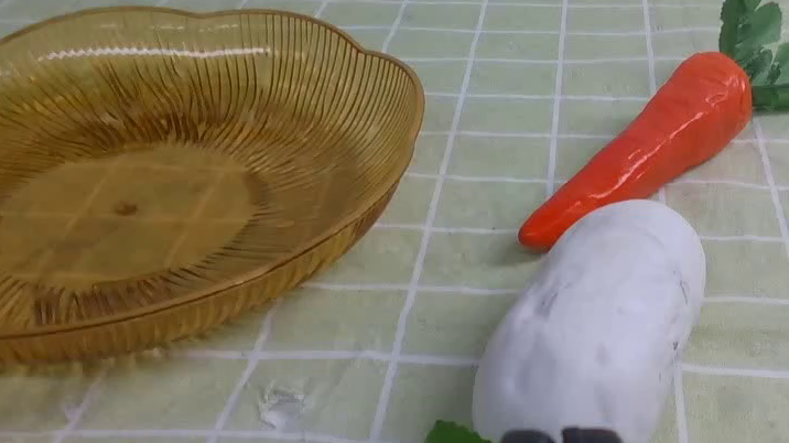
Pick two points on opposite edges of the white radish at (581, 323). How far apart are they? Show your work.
Real span ≈ 5.0 cm
Edges: (517, 300), (677, 359)
Apparent span = √((677 − 517)² + (359 − 300)²) = 171 px
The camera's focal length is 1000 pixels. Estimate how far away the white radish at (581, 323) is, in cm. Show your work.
Depth = focal length × real span ÷ apparent span = 1000 × 5.0 ÷ 171 = 29.2 cm
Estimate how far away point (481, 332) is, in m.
0.357
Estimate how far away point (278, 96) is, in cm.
47.2
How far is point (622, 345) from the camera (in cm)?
27.8
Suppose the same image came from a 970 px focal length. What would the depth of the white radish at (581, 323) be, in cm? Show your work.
Depth = focal length × real span ÷ apparent span = 970 × 5.0 ÷ 171 = 28.4 cm
